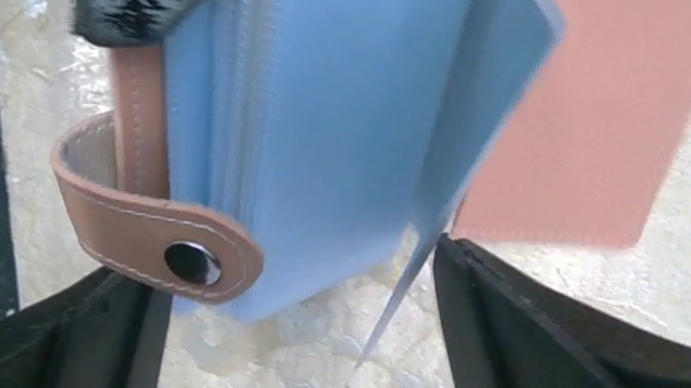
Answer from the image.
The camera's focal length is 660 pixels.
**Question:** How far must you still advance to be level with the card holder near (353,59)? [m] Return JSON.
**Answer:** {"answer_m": 0.005}

